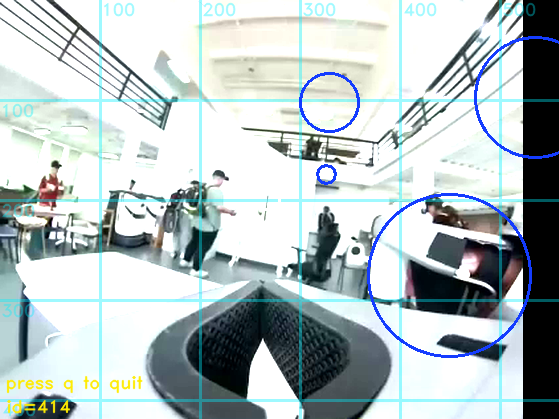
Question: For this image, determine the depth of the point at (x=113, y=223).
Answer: 3.21m

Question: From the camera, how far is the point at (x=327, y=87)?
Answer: 6.31m

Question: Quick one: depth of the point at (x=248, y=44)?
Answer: 4.92m

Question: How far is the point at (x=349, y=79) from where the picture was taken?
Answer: 5.63m

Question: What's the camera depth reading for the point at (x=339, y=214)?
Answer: 6.17m

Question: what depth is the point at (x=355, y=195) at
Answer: 6.17m

